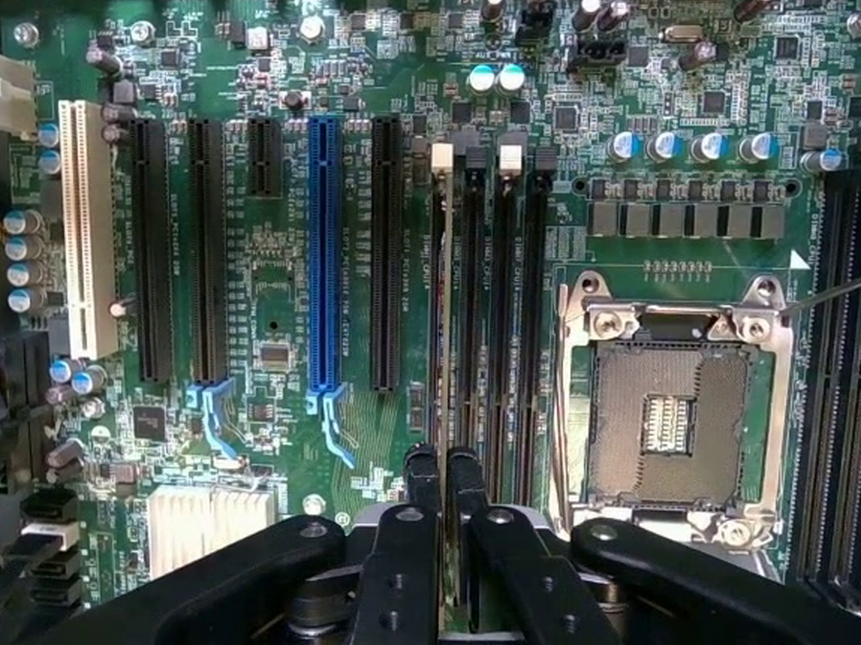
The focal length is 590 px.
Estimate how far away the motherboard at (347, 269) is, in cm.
19.5
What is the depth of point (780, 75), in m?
0.183
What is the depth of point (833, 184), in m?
0.182
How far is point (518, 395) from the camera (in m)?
0.200
